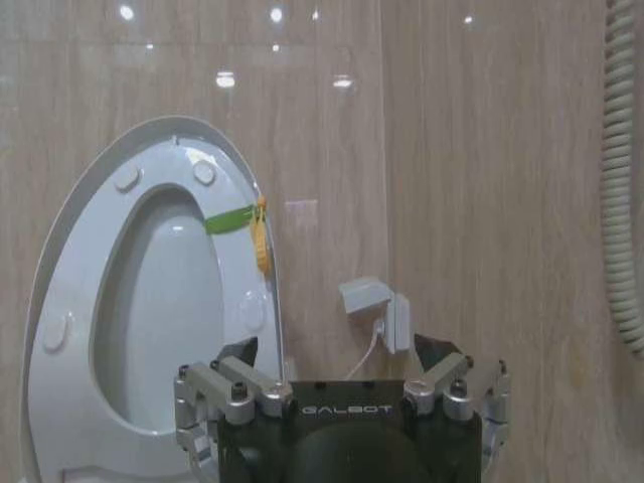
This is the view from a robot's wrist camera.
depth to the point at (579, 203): 324 mm
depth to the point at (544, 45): 362 mm
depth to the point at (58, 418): 459 mm
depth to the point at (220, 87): 855 mm
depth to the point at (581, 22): 318 mm
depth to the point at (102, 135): 812 mm
